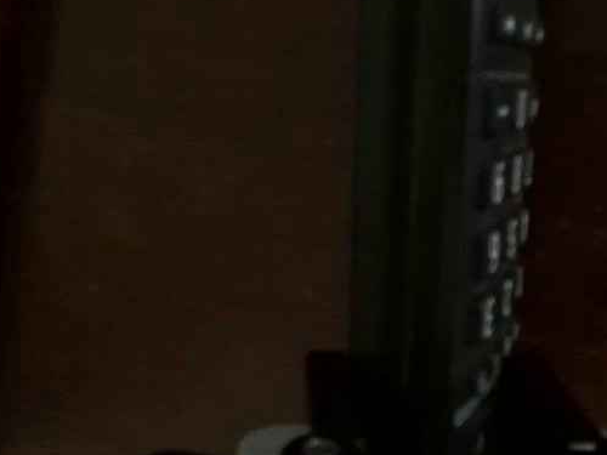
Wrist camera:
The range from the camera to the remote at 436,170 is 14.0 cm.
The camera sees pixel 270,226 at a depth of 21.0 cm.
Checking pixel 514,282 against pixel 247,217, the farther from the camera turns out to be pixel 247,217.
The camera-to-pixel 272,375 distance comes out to 21.4 cm.
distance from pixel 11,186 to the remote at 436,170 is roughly 13.5 cm
